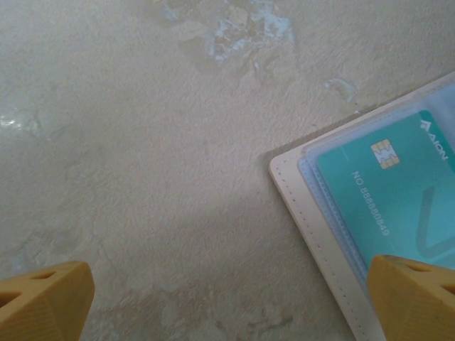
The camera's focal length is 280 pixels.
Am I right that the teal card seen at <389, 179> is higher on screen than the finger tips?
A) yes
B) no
A
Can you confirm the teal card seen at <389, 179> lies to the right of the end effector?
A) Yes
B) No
A
